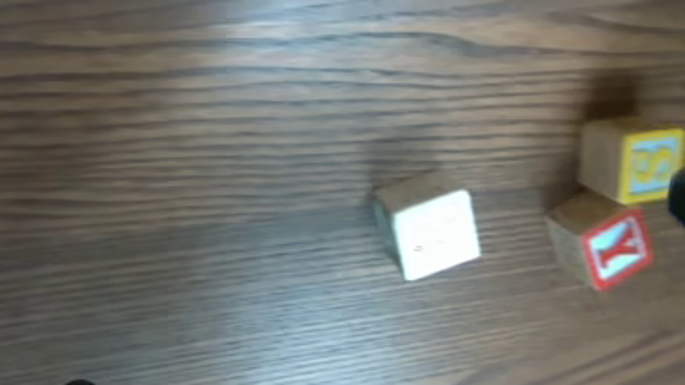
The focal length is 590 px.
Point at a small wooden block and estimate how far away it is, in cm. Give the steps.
Pixel: (599, 234)
Edge pixels: (577, 196), (623, 279)
Size in pixels = √((623 - 577)² + (279 - 196)²) = 95 px
Physical size ≈ 4.2 cm
Depth = focal length · physical size / size in pixels = 590 · 4.2 / 95 = 26.1 cm
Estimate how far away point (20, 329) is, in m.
0.22
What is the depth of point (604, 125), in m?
0.25
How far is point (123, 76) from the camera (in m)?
0.20
